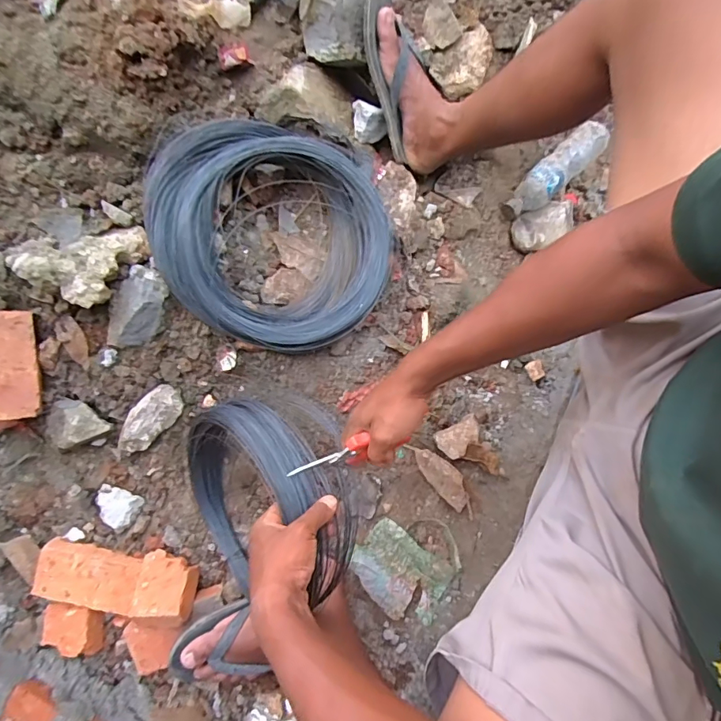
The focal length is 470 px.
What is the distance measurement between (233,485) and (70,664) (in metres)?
0.353

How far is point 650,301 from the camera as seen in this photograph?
0.367 m

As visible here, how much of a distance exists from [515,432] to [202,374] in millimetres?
517

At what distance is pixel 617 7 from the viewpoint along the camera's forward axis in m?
0.411

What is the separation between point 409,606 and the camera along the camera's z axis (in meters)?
0.744

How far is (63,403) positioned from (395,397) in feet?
1.721

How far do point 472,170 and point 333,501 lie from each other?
0.626 metres

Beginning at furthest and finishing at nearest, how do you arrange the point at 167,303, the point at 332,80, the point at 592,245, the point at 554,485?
the point at 332,80, the point at 167,303, the point at 554,485, the point at 592,245

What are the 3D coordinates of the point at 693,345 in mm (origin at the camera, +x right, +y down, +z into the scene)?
(297, -13, 415)

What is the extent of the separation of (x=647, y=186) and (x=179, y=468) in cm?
69.7

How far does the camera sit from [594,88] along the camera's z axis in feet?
1.631

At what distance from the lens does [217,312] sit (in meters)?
0.633

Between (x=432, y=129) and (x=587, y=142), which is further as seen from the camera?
(x=587, y=142)

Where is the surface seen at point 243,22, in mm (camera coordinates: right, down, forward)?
(-178, -516, 711)

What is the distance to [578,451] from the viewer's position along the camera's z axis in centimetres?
44.9

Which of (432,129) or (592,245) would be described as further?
(432,129)

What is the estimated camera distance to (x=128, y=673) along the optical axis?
0.706 m

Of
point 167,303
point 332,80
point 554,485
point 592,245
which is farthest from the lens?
point 332,80

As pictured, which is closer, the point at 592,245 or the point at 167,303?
the point at 592,245

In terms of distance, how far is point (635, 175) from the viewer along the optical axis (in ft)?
1.436

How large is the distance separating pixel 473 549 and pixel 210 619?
0.406m

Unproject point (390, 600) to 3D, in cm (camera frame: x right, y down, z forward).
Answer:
(4.8, 37.8, 73.4)

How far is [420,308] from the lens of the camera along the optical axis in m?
0.765
